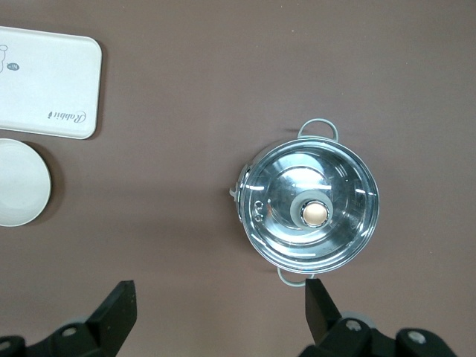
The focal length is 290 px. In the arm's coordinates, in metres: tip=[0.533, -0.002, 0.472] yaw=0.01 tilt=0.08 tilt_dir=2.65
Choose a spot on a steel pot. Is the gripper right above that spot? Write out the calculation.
Steel pot: pixel (312, 208)
Spot straight below the gripper: (245, 197)
Error right in the picture ≈ 0.107 m
Error up in the picture ≈ -0.009 m
Picture right, in the arm's axes = (cos(yaw), sin(yaw)) = (cos(0.01), sin(0.01)) = (1.000, 0.010)
Picture up, in the arm's axes = (-sin(yaw), cos(yaw)) = (-0.010, 1.000)
Move = error right × picture right + error up × picture up = 0.107 × (1.000, 0.010) + (-0.009) × (-0.010, 1.000) = (0.107, -0.008) m
New position = tip + move = (0.533, -0.002) + (0.107, -0.008) = (0.640, -0.010) m
Length of the move = √(0.107² + (-0.008)²) = 0.107 m
Lined up (within 0.02 m)? 0.107 ≥ 0.02, so no
